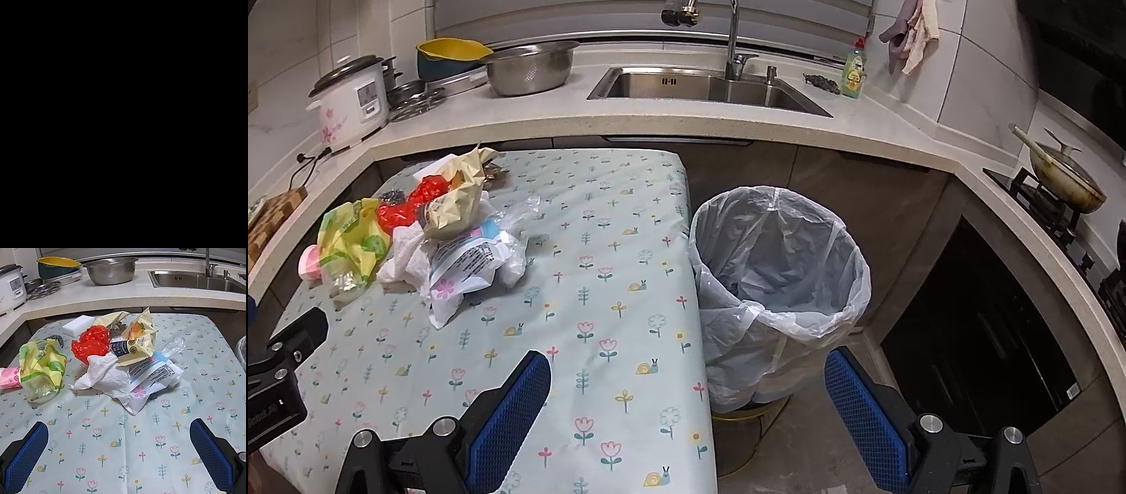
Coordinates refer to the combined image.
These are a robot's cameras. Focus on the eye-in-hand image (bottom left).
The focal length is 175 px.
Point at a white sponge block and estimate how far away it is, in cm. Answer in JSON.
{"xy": [79, 324], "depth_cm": 55.7}
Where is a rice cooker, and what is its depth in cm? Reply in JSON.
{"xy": [2, 289], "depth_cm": 60.5}
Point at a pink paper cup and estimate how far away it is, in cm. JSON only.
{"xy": [6, 378], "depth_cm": 37.6}
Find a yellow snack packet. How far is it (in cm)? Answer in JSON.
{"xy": [137, 344], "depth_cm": 28.3}
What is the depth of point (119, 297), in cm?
60.1
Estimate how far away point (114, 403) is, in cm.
33.4
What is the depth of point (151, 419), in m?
0.29
